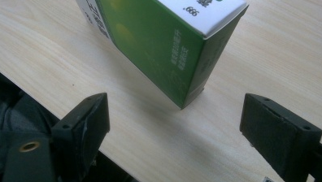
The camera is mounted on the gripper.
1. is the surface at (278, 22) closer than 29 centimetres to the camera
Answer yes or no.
yes
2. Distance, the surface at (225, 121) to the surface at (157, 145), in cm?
6.0 centimetres
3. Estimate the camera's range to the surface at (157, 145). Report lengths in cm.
14.2 centimetres
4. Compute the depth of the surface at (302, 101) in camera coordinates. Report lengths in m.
0.153 metres
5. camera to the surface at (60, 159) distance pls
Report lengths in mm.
65 millimetres
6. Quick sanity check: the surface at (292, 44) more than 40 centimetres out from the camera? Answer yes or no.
no
